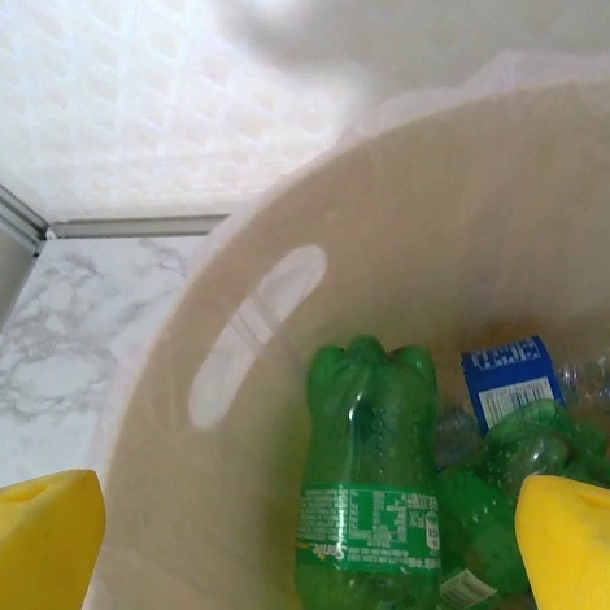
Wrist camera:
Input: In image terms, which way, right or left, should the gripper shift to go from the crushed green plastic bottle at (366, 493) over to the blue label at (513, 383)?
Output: right
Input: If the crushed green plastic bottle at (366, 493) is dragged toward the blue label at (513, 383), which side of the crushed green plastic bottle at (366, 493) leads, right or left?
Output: right
